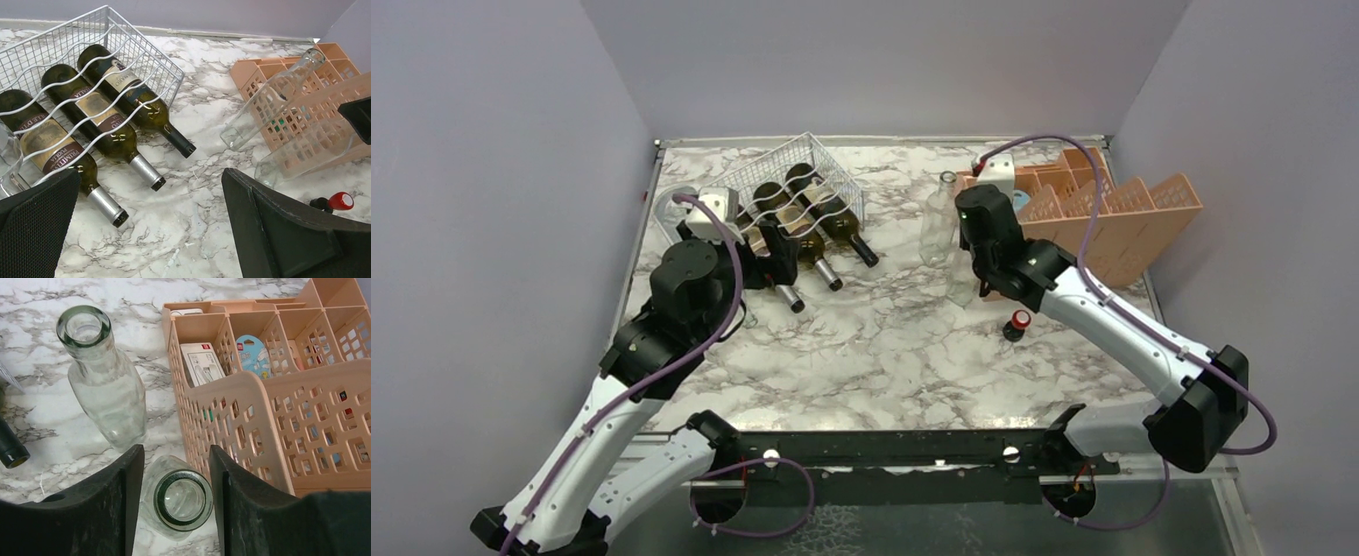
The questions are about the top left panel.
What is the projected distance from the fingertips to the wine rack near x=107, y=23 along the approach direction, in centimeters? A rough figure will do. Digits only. 42
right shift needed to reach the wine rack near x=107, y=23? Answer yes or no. no
